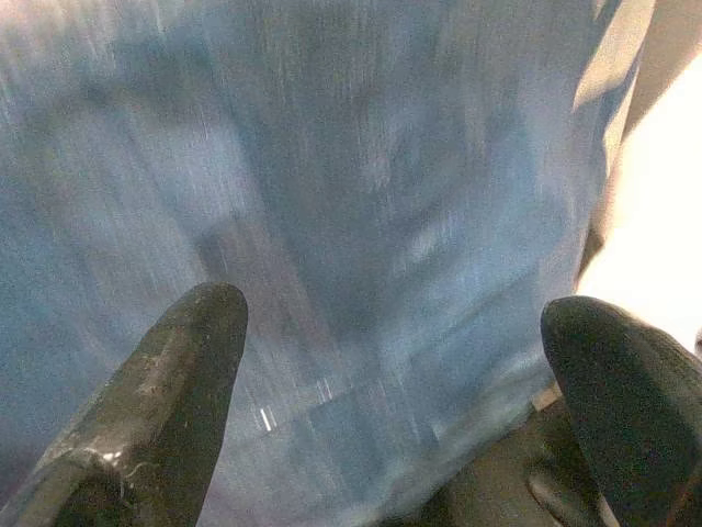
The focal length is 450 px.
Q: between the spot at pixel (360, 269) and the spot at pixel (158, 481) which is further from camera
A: spot at pixel (360, 269)
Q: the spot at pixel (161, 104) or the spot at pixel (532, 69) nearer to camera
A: spot at pixel (161, 104)
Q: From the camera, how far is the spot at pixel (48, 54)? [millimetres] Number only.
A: 91
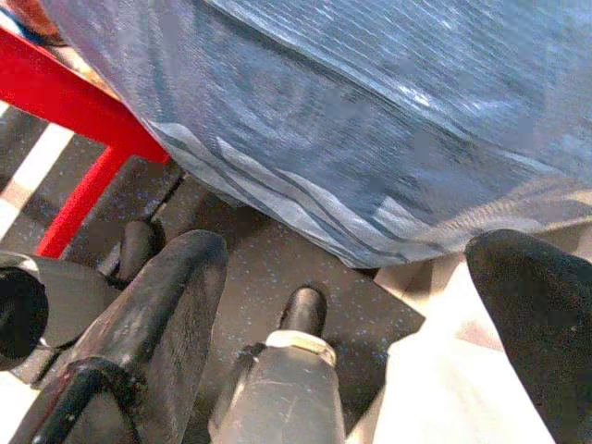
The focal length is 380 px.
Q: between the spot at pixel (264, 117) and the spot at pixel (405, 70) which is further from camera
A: spot at pixel (264, 117)
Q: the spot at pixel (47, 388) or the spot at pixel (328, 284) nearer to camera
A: spot at pixel (47, 388)
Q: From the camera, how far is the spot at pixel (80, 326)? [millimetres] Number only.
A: 408
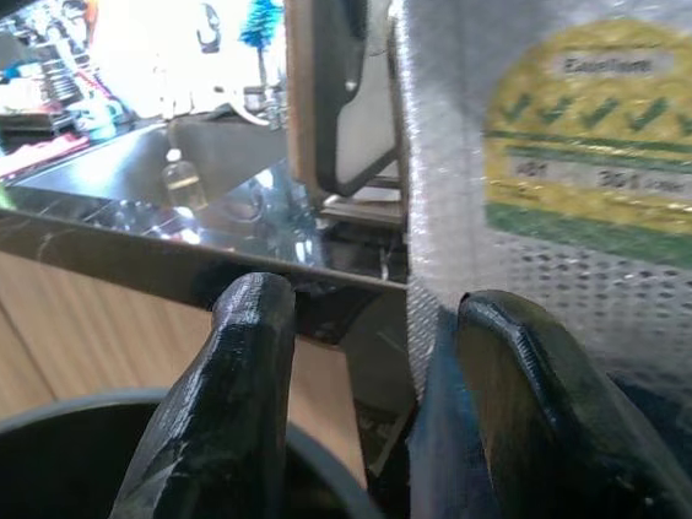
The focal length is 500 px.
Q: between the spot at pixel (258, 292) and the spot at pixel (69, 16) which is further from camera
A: spot at pixel (69, 16)
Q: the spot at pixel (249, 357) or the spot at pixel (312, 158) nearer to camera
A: spot at pixel (249, 357)
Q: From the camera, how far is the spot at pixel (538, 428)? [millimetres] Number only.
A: 68
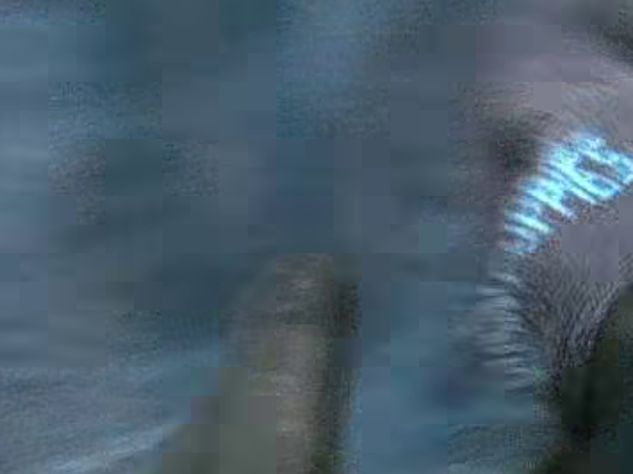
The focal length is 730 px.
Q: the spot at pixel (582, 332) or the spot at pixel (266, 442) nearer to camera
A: spot at pixel (266, 442)
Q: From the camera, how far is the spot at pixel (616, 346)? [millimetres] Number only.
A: 76
